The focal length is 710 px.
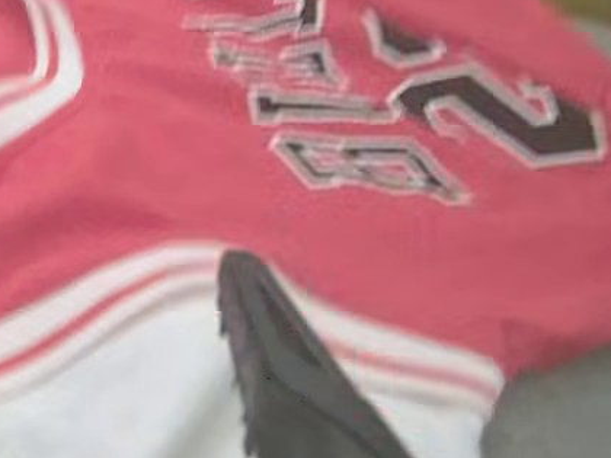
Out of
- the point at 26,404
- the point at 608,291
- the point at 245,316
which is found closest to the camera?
the point at 245,316

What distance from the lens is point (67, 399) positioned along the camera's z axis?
0.463ft

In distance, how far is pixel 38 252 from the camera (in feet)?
0.533

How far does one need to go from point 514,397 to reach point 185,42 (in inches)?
6.36

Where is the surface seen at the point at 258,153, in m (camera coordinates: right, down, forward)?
(-0.016, -0.025, 0.246)

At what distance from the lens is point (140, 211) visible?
7.21 inches

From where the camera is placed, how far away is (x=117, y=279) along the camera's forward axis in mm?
162

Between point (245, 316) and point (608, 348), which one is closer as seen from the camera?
point (245, 316)

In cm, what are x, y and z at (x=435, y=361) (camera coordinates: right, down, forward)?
(3.1, 3.3, 19.8)

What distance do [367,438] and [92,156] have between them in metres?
0.131

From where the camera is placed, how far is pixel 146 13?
27.6 centimetres

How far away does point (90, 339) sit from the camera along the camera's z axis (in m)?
0.151

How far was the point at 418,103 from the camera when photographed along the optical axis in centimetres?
31.8

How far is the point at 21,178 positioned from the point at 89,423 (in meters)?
0.072

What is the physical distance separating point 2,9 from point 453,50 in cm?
19.7

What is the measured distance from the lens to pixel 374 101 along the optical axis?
0.306 m

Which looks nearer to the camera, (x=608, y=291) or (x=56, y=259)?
(x=56, y=259)

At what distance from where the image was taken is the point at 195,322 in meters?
0.158

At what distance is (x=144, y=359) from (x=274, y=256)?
0.222 feet

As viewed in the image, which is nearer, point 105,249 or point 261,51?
point 105,249

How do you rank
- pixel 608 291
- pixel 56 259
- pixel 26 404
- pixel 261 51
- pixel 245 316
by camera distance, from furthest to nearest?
pixel 261 51, pixel 608 291, pixel 56 259, pixel 26 404, pixel 245 316

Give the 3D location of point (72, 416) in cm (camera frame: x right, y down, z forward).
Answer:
(-4.6, 3.9, 13.9)

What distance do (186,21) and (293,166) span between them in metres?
0.085
